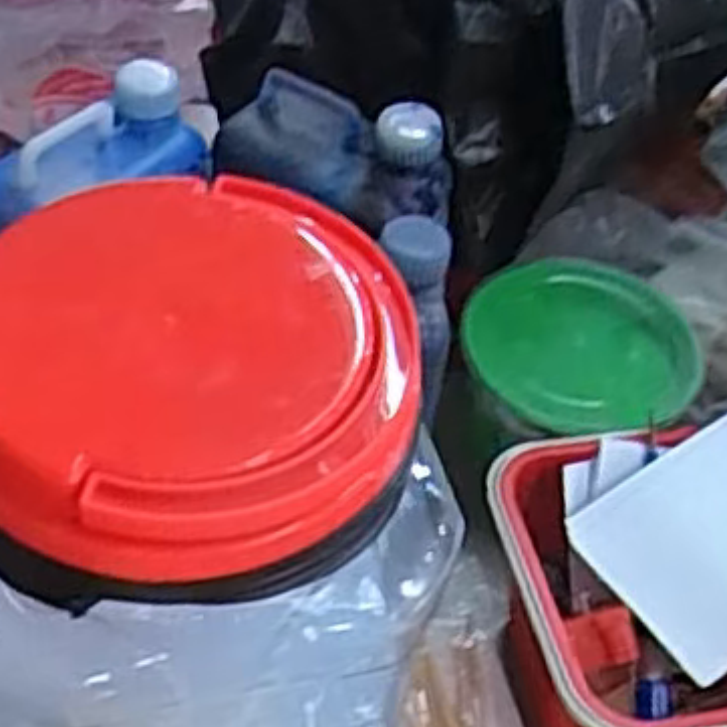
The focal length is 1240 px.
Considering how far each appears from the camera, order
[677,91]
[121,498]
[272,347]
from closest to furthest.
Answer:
1. [121,498]
2. [272,347]
3. [677,91]

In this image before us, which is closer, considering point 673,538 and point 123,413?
point 123,413

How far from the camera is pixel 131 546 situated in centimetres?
30.8

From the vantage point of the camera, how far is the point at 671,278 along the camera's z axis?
65.1cm

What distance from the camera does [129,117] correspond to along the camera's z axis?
21.97 inches

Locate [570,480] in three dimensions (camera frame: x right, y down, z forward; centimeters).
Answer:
(8.6, 4.8, 51.7)

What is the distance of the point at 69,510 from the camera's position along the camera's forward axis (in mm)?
306

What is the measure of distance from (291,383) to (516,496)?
205mm

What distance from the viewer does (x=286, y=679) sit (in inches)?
13.97

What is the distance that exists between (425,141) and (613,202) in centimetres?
17.5

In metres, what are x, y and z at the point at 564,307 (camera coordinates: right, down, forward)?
(0.101, -0.028, 0.623)

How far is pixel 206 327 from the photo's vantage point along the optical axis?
1.130ft

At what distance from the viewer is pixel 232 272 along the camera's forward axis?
360 millimetres

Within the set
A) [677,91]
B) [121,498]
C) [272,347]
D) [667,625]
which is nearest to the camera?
[121,498]

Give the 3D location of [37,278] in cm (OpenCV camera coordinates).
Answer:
(-9.3, -2.4, 34.9)

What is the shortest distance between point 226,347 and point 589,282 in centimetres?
33.0

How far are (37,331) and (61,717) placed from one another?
0.354 feet

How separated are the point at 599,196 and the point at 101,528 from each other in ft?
1.448

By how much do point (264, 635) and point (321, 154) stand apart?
11.15 inches

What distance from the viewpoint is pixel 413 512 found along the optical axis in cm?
36.5

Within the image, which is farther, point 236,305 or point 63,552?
point 236,305

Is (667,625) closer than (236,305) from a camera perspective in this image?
No

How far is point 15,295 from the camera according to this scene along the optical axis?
34.5 centimetres
